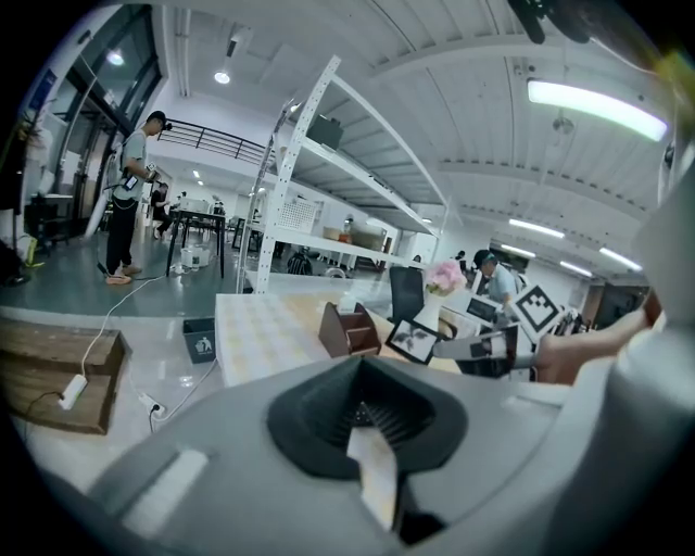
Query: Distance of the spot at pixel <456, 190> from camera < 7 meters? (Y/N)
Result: Y
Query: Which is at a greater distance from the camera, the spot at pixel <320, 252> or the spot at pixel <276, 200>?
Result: spot at pixel <320, 252>
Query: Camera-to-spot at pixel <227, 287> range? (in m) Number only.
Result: 1.52
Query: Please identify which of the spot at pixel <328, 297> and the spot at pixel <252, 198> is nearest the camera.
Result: spot at pixel <328, 297>
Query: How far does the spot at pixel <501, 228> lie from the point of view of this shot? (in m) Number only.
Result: 3.79
